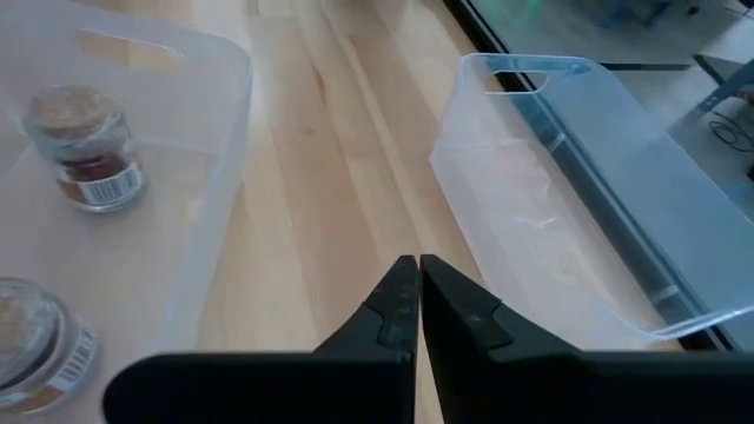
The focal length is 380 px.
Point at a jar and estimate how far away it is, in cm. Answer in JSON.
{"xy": [74, 119], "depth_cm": 17.2}
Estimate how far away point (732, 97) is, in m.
2.485
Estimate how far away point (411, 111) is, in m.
0.334
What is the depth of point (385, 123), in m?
0.318
